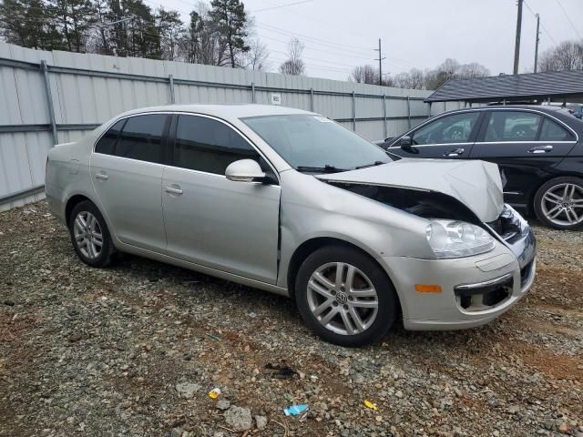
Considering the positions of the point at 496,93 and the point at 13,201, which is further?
the point at 496,93

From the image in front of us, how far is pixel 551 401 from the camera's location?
2.47 metres

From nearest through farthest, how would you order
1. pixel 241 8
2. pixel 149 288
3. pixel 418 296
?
1. pixel 418 296
2. pixel 149 288
3. pixel 241 8

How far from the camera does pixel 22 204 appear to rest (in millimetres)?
6875

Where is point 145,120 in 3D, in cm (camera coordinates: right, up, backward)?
(-130, 87, -407)

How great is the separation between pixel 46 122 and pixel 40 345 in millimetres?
5231

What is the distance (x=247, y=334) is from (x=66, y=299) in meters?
1.67

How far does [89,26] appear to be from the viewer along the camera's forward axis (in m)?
33.9

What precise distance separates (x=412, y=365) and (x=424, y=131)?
16.1ft

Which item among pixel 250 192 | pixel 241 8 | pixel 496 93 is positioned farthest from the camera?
pixel 241 8

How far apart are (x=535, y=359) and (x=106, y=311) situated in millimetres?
3070

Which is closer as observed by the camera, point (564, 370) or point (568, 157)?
point (564, 370)

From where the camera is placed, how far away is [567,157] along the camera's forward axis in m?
5.77

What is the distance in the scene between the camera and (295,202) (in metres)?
3.05

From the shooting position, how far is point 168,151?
12.5 feet

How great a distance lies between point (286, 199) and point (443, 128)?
4.53 metres

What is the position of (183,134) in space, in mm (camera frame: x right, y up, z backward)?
(-885, 690, -3760)

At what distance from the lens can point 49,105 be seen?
7227 mm

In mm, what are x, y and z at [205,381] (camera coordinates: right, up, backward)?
(-504, -952, -2688)

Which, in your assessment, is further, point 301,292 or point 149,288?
point 149,288

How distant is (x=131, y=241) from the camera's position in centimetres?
408

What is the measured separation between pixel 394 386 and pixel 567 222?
4.50m

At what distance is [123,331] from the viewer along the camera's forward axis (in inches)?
129
